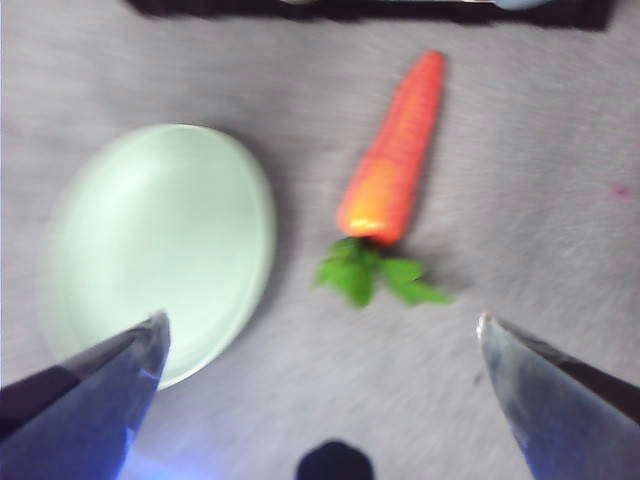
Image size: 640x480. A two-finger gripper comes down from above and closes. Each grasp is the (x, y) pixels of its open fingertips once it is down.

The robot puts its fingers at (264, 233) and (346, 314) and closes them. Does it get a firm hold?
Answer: No

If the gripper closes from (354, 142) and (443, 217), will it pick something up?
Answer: Yes

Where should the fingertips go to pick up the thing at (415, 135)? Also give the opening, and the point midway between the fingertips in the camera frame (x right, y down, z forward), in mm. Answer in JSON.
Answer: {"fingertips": [[345, 181], [441, 171]], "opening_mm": 64, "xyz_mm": [42, -41, 298]}

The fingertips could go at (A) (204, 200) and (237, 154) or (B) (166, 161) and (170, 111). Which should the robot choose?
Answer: B

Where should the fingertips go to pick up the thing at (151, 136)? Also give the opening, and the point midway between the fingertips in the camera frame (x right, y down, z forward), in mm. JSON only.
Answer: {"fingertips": [[167, 152], [171, 118]], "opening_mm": 31, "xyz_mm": [-132, -86, 376]}

